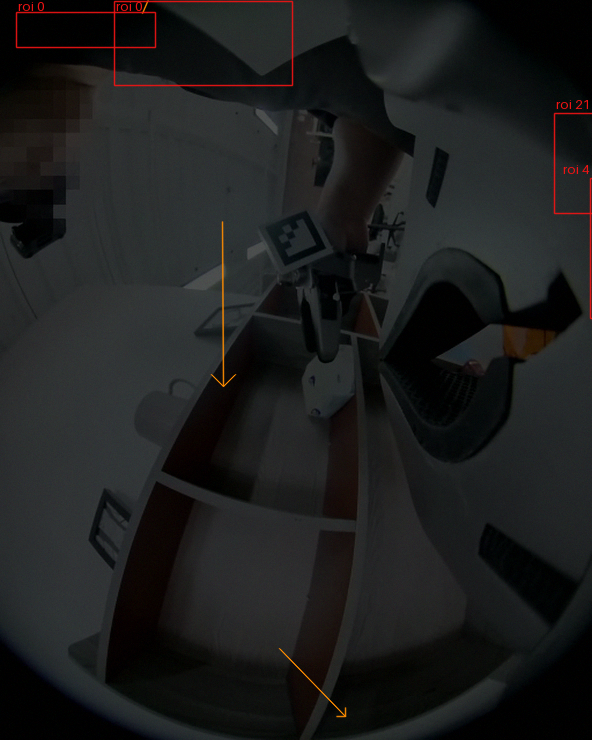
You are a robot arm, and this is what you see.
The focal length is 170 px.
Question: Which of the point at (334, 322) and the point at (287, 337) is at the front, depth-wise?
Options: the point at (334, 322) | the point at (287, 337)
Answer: the point at (334, 322)

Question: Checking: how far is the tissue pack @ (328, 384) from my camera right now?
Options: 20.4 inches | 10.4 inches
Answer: 10.4 inches

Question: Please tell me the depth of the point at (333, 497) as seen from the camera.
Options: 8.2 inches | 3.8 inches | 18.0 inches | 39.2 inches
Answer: 8.2 inches

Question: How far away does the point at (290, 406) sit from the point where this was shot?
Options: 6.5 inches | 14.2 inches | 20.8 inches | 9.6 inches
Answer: 14.2 inches

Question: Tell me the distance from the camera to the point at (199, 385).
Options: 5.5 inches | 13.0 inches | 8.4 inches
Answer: 8.4 inches

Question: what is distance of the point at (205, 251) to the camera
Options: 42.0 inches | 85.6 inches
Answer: 85.6 inches

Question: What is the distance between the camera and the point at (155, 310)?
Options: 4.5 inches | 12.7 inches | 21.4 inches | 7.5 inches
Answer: 21.4 inches

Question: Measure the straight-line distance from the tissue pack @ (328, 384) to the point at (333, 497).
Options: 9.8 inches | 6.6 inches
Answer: 6.6 inches

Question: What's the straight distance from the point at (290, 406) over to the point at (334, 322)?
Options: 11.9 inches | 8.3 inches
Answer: 8.3 inches

